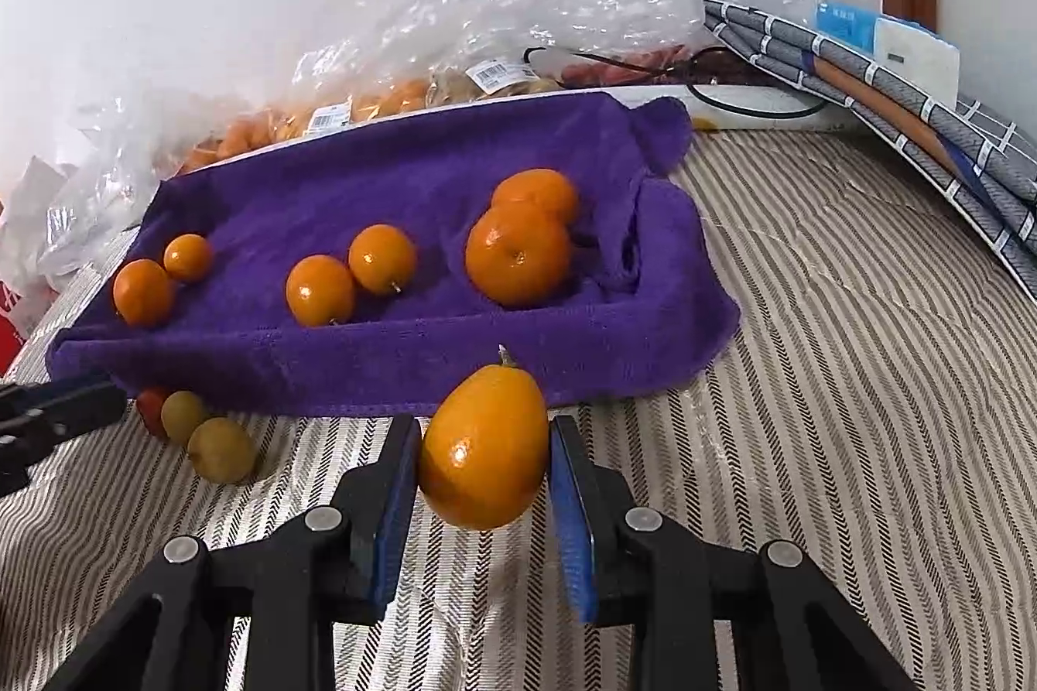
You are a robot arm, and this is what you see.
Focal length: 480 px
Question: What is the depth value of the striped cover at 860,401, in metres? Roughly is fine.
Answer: Around 0.13 metres.

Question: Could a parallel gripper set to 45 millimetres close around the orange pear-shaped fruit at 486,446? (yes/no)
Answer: Yes.

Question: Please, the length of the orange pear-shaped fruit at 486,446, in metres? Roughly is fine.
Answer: Around 0.04 metres.

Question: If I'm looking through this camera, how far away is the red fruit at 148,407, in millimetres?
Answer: Around 180 millimetres.

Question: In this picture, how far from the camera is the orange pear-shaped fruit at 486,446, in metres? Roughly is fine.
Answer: Around 0.10 metres.

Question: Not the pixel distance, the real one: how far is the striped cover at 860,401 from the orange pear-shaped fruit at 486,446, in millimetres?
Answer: Around 139 millimetres.

